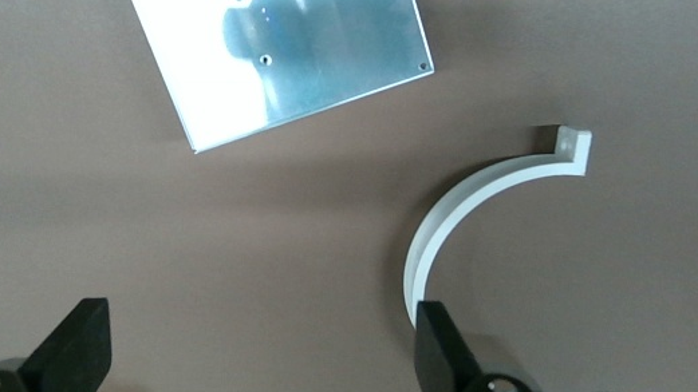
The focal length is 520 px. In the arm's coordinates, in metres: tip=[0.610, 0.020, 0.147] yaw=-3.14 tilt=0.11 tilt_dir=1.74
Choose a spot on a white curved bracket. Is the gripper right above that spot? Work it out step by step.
White curved bracket: pixel (568, 161)
Spot straight below the gripper: (273, 186)
Gap right in the image ≈ 0.166 m
Gap up in the image ≈ 0.018 m
Image right, in the arm's axes = (cos(yaw), sin(yaw)) = (cos(-3.14), sin(-3.14)) = (-1.000, -0.002)
Image up, in the arm's axes = (-sin(yaw), cos(yaw)) = (0.002, -1.000)
Move = gap right × image right + gap up × image up = 0.166 × (-1.000, -0.002) + 0.018 × (0.002, -1.000) = (-0.166, -0.018) m
Target = tip + move = (0.610, 0.020) + (-0.166, -0.018) = (0.444, 0.002) m
Distance to move = √((-0.166)² + (-0.018)²) = 0.167 m
Lined up (within 0.02 m)? 0.167 ≥ 0.02, so no
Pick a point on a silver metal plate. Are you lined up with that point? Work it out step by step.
Silver metal plate: pixel (280, 16)
Spot straight below the gripper: (273, 186)
Gap right in the image ≈ 0.007 m
Gap up in the image ≈ 0.099 m
Image right, in the arm's axes = (cos(yaw), sin(yaw)) = (cos(-3.14), sin(-3.14)) = (-1.000, -0.002)
Image up, in the arm's axes = (-sin(yaw), cos(yaw)) = (0.002, -1.000)
Move = gap right × image right + gap up × image up = 0.007 × (-1.000, -0.002) + 0.099 × (0.002, -1.000) = (-0.007, -0.099) m
Target = tip + move = (0.610, 0.020) + (-0.007, -0.099) = (0.603, -0.079) m
Distance to move = √((-0.007)² + (-0.099)²) = 0.099 m
Lined up (within 0.02 m)? 0.099 ≥ 0.02, so no
